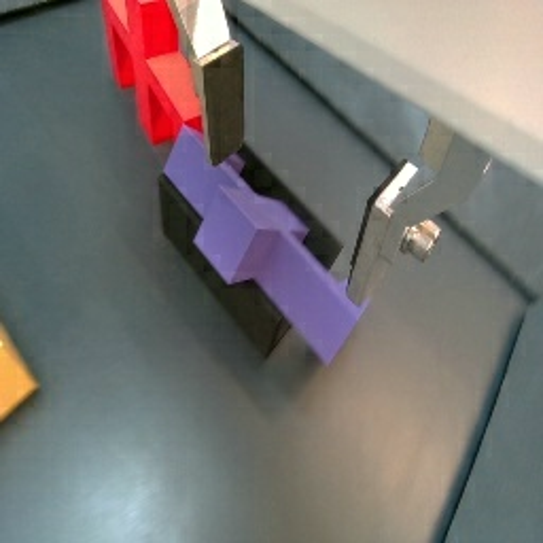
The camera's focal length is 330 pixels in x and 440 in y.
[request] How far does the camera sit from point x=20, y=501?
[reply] 19cm
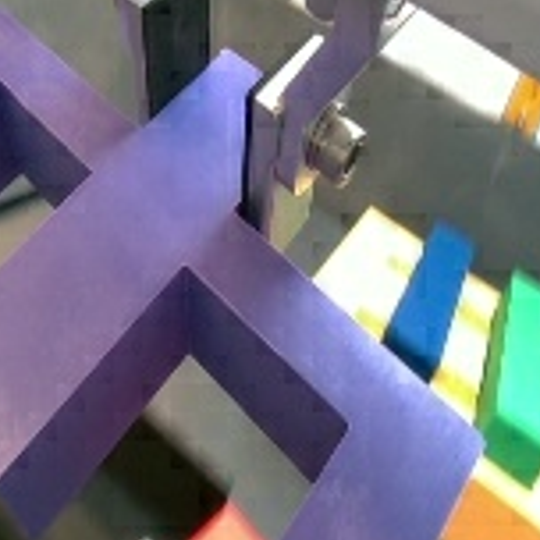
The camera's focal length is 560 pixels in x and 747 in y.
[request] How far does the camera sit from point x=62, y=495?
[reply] 11cm
